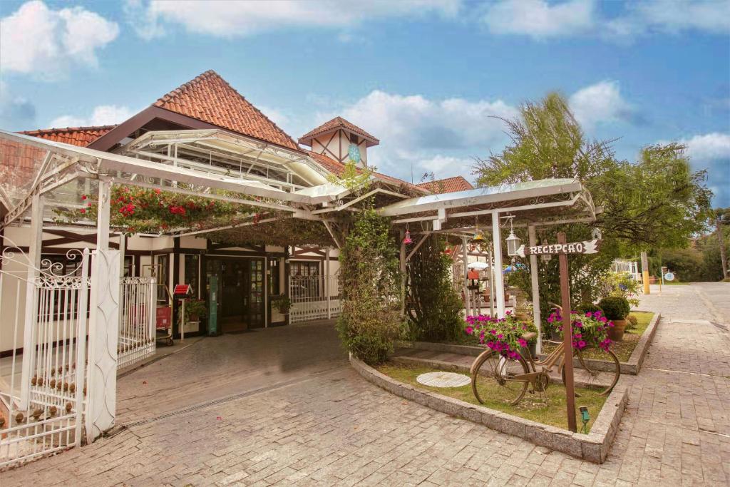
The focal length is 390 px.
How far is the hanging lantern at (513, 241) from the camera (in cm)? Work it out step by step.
Endpoints: (511, 229), (515, 256)
Actual span ≈ 36.9 cm
Span in the image = √((515 - 511)² + (256 - 229)²) = 27 px
Distance = focal length × actual span / span in the image = 390 × 36.9 / 27 = 533.0 cm
